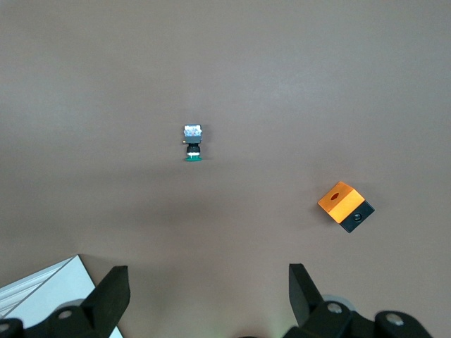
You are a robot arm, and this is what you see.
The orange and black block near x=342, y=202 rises 7.0 centimetres from the table.
